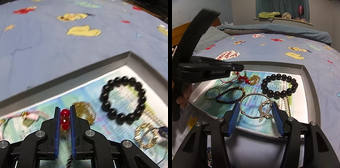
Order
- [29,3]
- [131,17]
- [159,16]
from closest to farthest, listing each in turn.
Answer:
[131,17] → [29,3] → [159,16]

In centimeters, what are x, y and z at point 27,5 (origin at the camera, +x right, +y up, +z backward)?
(-31.3, 46.3, -53.9)

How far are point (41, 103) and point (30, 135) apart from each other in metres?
0.101

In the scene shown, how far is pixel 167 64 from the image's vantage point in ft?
0.884

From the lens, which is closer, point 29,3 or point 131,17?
point 131,17

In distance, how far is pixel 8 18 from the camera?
0.403 metres

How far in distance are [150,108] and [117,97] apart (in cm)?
6.3

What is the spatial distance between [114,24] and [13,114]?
42.2 centimetres

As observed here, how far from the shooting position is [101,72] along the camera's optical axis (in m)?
0.210

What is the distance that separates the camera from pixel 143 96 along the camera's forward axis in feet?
0.595

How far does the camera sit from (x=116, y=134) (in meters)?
0.152

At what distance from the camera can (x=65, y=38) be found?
0.980ft

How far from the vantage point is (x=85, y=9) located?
0.491m

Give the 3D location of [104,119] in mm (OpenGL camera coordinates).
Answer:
(30, -50, -166)

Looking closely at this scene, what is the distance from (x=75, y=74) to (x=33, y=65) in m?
0.101

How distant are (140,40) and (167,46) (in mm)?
118

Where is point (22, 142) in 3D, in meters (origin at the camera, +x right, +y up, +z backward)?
(-0.039, -0.039, -0.065)

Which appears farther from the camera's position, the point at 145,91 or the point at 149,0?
the point at 149,0

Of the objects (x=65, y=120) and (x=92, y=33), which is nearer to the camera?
(x=65, y=120)

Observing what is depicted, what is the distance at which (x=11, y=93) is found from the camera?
0.177m

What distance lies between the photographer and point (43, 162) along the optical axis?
0.388 ft

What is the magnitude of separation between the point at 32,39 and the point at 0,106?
218mm

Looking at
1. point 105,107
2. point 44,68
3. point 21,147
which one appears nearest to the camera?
point 21,147
